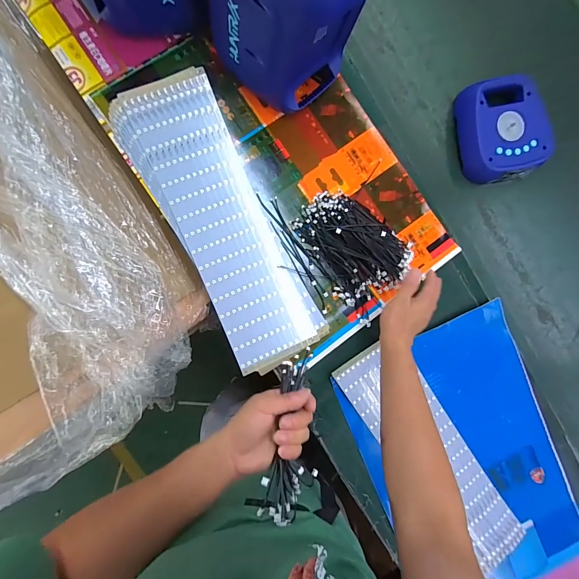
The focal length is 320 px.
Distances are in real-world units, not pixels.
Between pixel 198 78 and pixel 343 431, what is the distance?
1.977ft

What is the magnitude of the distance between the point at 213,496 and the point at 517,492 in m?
0.565

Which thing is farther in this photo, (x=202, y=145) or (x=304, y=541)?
(x=202, y=145)

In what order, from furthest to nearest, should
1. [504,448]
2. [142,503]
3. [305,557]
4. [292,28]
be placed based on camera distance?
[504,448], [292,28], [142,503], [305,557]

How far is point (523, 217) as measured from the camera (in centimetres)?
59.5

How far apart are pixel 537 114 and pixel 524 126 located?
31mm

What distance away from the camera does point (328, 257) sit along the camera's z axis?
1.753 feet

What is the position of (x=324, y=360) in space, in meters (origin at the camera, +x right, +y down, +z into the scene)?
(0.059, 0.122, 0.538)

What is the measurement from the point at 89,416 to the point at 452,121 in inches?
33.28

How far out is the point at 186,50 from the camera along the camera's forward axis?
19.75 inches

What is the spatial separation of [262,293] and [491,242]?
1.464ft

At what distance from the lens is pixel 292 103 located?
0.492 m

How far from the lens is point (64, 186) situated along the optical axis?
0.499 m

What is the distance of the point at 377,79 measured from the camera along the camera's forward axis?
1.831 feet

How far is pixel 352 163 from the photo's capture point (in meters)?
0.546

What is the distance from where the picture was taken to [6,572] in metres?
0.219

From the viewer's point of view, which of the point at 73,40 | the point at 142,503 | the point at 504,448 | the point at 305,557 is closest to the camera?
the point at 305,557

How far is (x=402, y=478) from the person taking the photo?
14.33 inches

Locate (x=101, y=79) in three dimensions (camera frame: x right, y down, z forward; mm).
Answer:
(-290, -323, 486)

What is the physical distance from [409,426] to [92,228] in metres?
0.558

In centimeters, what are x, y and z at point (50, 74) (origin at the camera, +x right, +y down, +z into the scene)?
(-41.2, -37.1, 54.4)

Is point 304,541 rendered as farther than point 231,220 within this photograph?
No

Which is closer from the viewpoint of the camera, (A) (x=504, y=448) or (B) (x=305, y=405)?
(B) (x=305, y=405)
